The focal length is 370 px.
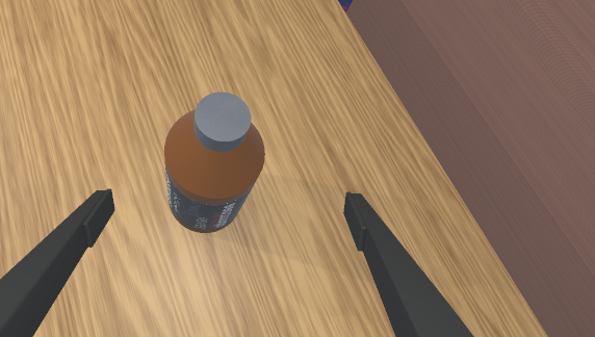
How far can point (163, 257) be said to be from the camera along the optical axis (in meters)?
0.29

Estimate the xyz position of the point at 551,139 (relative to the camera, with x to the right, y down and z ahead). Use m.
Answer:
(0.360, -0.043, 0.585)

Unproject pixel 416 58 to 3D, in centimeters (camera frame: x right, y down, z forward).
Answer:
(22.5, -21.4, 74.2)

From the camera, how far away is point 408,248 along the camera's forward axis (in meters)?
0.36

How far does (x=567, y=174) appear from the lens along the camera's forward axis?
584 millimetres

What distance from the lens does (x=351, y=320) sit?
0.32m

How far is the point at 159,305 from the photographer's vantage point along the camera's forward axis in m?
0.28

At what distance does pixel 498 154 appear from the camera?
26.21 inches

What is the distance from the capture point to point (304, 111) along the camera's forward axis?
1.251ft

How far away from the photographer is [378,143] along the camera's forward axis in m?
0.39
